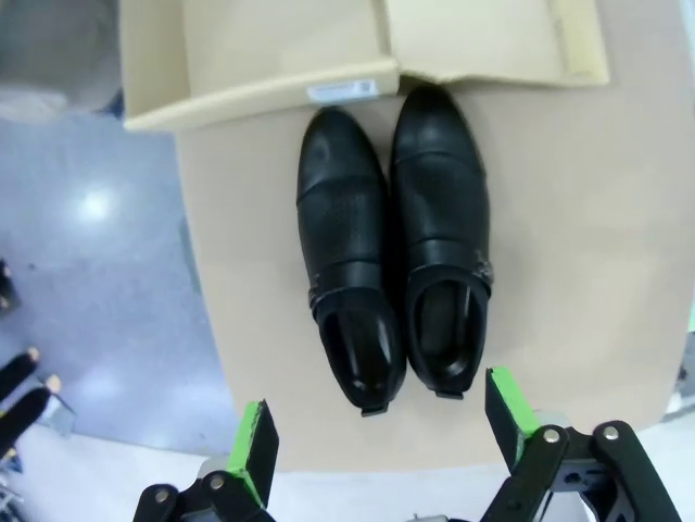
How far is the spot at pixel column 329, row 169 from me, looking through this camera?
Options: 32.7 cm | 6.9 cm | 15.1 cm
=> 32.7 cm
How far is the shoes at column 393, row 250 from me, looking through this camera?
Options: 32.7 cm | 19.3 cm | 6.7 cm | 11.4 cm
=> 32.7 cm
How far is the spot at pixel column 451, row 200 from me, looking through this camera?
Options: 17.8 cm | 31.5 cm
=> 31.5 cm
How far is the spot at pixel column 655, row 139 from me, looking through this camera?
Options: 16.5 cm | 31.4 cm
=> 31.4 cm
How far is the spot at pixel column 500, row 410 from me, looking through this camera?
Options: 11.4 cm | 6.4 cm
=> 11.4 cm
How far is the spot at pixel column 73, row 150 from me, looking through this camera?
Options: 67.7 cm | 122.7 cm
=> 122.7 cm
